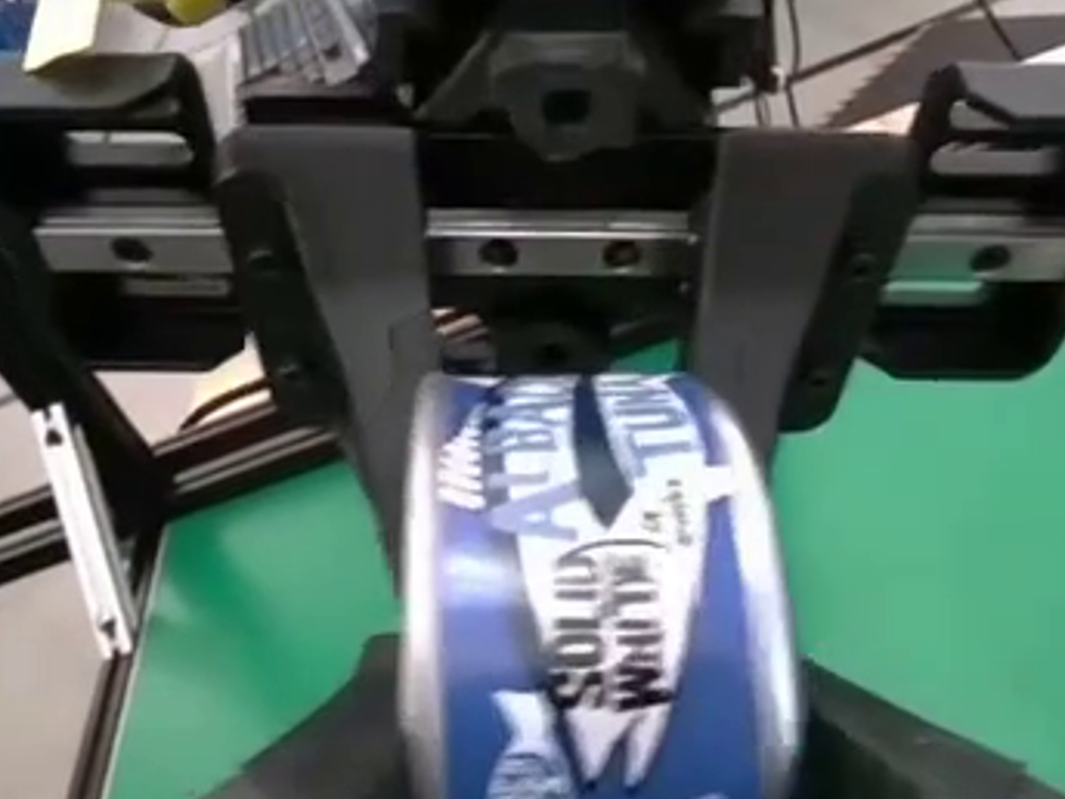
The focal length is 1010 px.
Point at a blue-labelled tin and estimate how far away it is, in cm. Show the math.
Location: (599, 654)
Edges: (404, 721), (797, 721)
Size in the image = 797 - 404 = 393 px
Physical size ≈ 3.4 cm
Distance from the camera = focal length · physical size / size in the image = 1010 · 3.4 / 393 = 8.7 cm
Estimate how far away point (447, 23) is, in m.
0.154
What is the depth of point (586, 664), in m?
0.085
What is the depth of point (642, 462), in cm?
9.5
